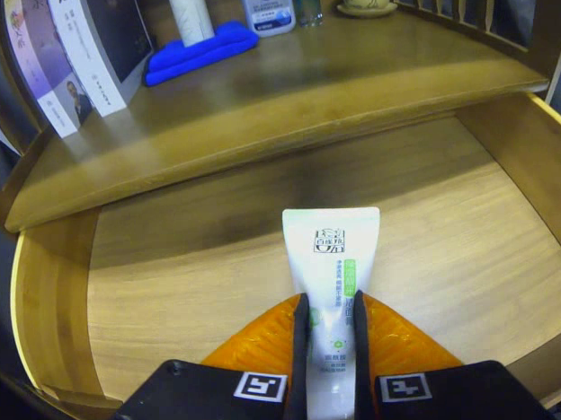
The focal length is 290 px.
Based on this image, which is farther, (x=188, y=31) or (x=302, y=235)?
(x=188, y=31)

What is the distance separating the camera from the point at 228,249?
0.266m

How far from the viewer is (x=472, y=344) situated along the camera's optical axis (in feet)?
0.513

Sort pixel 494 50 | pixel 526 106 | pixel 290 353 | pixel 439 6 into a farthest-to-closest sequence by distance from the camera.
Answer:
1. pixel 439 6
2. pixel 494 50
3. pixel 526 106
4. pixel 290 353

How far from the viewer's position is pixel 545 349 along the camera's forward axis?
0.124 m

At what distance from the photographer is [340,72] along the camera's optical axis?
0.704 ft

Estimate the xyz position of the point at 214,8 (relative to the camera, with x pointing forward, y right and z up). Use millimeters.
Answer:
(342, -123, 343)

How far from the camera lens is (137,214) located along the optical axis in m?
0.325

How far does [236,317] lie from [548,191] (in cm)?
30.0

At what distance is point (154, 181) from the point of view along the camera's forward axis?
17.9 centimetres

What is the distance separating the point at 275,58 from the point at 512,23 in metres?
0.849

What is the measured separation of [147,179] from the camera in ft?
0.585

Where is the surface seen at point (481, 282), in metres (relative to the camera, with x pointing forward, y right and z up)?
(0.181, 0.148, -0.069)

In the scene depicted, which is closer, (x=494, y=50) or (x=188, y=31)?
(x=494, y=50)

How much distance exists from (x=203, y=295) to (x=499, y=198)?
28.6 cm

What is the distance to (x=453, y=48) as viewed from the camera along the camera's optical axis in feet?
0.707

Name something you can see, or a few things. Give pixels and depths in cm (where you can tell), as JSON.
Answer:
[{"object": "countertop stand books", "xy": [80, 35]}, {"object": "blue cloth", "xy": [201, 50], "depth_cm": 26.9}, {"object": "wooden drawer", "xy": [53, 294]}, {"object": "white tube", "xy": [332, 250], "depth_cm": 16.9}]

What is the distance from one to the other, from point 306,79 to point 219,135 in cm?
9.2
